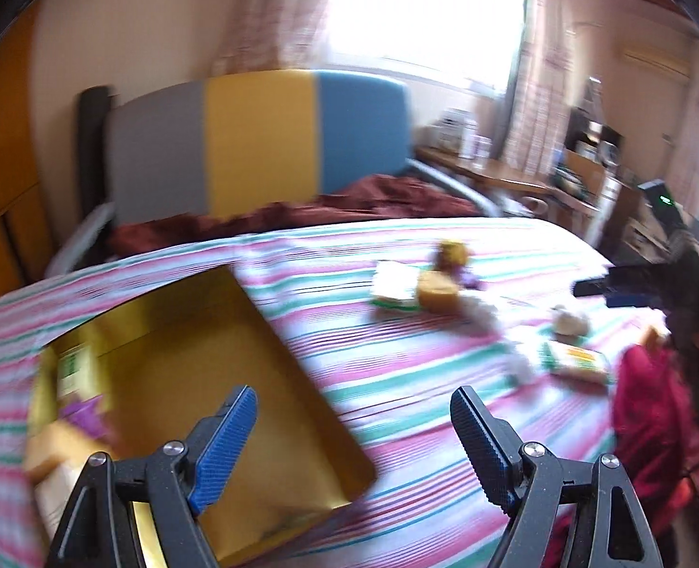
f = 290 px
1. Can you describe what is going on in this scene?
A gripper with two blue-padded fingers is held over a bed covered with a striped sheet, with an open golden box at the left and small items scattered to the right. Another dark device reaches in from the right edge, near some deep red fabric. Behind the bed are a grey, yellow and blue headboard, a bright window with curtains, and a cluttered table.
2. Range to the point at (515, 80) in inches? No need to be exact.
About 48 inches.
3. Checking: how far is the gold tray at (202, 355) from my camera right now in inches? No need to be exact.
That's 11 inches.
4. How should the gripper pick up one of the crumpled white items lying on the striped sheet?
Close the fingers gently around its raised middle and lift straight up, so the sheet isn't pinched along with it.
